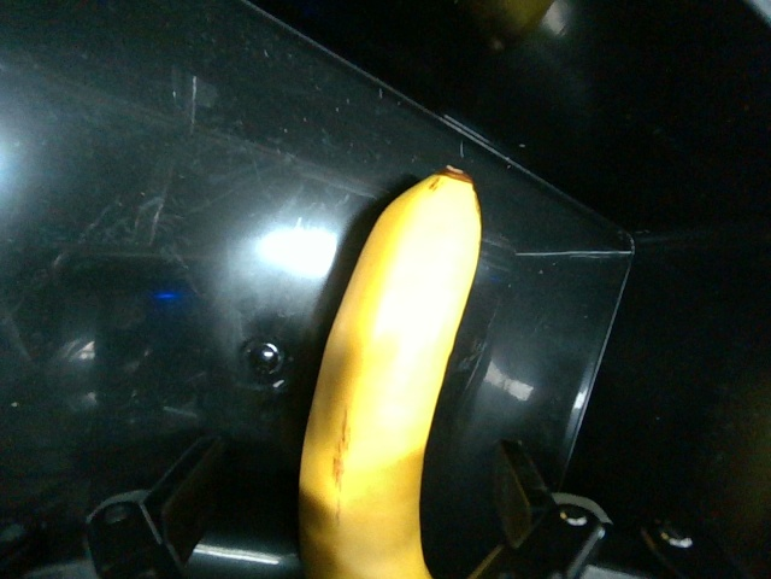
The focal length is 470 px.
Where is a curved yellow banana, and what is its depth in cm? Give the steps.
Position in the image: (386, 398)
Edge pixels: (322, 364), (442, 383)
Size in pixels = √((442 − 322)² + (383 − 364)²) = 121 px
True size ≈ 3.8 cm
Distance from the camera = focal length × true size ÷ size in pixels = 470 × 3.8 ÷ 121 = 14.8 cm
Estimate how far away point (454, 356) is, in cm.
18.8
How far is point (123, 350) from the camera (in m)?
0.142
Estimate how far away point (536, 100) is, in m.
0.156
